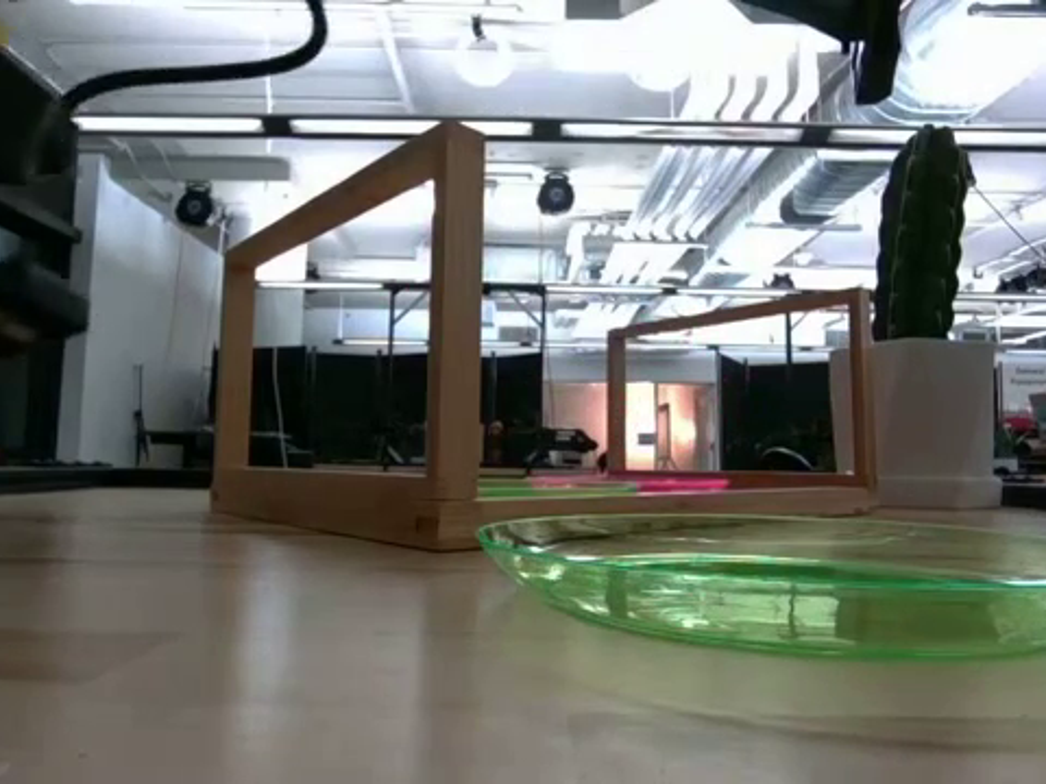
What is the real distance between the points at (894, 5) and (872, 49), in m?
0.03
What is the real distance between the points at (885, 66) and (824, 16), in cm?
4.7
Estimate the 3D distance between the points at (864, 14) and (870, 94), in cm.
4.5
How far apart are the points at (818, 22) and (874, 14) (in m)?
0.04
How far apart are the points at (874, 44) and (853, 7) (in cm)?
4.6
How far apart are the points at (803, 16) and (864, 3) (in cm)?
3.3
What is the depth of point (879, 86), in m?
0.42
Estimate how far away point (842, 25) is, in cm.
40.5
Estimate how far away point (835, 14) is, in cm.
40.2
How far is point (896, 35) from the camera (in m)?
0.41
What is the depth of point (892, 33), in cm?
41.7
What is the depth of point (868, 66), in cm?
41.6
